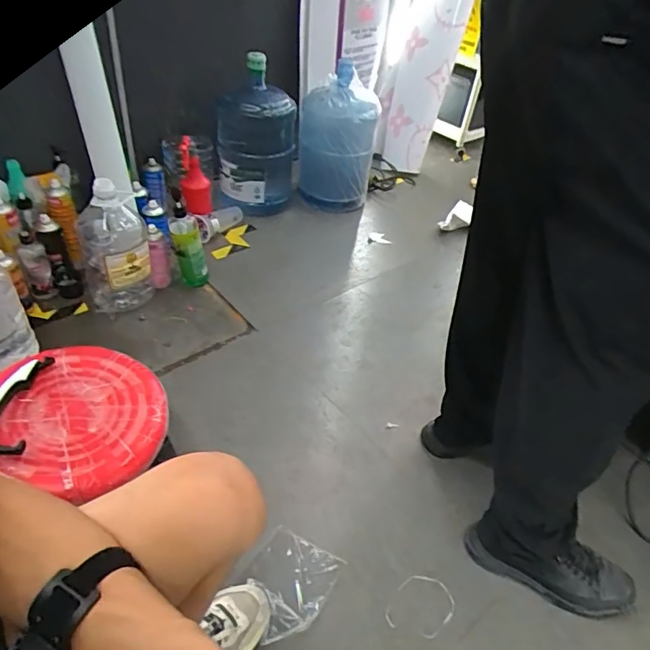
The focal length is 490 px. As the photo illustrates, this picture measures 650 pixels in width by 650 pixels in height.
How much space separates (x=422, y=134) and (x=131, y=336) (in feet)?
4.53

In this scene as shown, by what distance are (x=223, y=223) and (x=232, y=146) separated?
0.982ft

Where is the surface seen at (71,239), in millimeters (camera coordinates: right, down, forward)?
(-650, -219, 1263)

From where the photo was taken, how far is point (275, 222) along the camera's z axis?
65.46 inches

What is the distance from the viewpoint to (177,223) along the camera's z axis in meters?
1.27

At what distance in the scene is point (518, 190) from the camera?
79.2 centimetres

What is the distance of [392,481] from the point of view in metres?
1.03

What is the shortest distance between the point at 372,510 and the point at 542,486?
33.2 cm

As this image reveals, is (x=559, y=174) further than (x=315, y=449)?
No

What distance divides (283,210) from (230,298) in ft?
1.44

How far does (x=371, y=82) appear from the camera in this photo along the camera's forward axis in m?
2.02

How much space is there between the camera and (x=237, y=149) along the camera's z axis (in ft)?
5.45

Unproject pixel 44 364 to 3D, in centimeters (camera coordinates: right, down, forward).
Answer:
(-50.1, 7.0, 87.8)

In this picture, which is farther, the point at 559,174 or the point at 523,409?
the point at 523,409

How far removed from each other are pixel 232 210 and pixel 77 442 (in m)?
0.97

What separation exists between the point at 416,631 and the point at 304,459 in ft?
1.23

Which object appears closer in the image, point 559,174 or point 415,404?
point 559,174

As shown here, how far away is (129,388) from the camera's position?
899 mm

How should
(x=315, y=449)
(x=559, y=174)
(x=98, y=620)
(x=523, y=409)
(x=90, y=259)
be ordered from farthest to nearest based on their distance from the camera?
(x=90, y=259) > (x=315, y=449) > (x=523, y=409) > (x=559, y=174) > (x=98, y=620)

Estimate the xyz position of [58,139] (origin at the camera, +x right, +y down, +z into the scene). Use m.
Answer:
(-0.701, -0.487, 1.295)

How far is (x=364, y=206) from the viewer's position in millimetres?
1769

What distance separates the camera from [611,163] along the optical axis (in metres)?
0.62

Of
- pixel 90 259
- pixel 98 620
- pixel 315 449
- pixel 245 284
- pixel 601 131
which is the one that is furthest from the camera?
pixel 245 284
